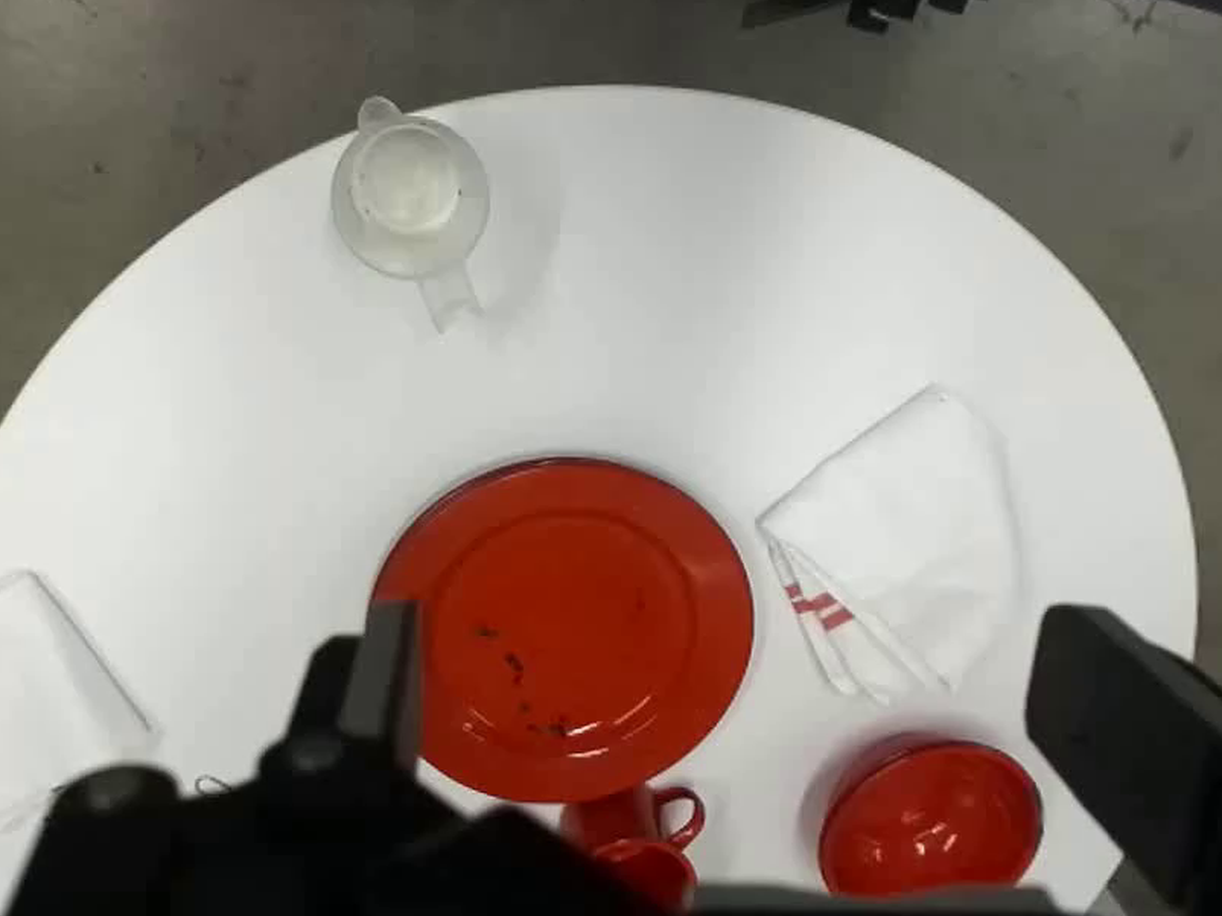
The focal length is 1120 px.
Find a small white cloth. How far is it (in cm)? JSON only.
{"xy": [894, 547], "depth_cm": 76.9}
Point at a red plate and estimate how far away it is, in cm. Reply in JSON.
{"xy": [568, 569], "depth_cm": 75.1}
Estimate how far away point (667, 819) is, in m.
0.85
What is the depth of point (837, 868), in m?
0.85
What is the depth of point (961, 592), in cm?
77.4
